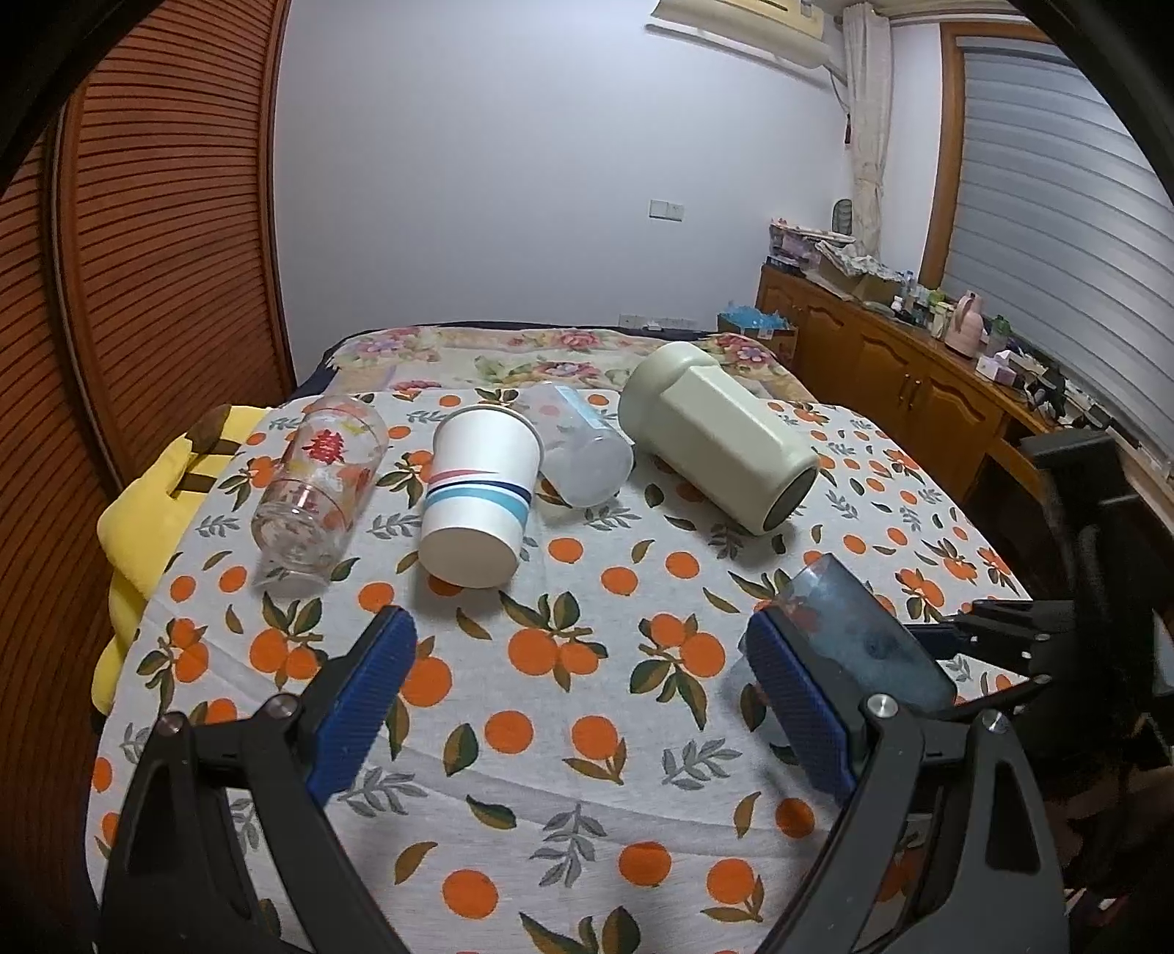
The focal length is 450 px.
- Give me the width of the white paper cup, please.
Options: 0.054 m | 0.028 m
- 0.054 m
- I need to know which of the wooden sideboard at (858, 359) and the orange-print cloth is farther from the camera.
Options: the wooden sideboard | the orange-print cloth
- the wooden sideboard
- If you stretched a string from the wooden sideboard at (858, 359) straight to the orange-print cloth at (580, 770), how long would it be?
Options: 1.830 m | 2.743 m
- 1.830 m
